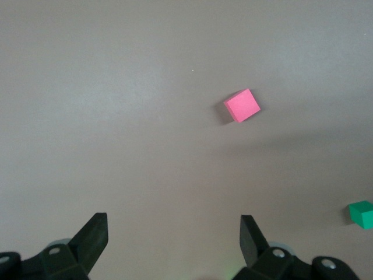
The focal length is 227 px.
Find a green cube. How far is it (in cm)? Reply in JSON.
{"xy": [362, 214], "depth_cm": 59.0}
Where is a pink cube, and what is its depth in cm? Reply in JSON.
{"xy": [243, 105], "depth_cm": 53.5}
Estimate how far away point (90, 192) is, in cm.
65.0
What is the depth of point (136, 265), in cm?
69.0
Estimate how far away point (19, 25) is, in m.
0.572
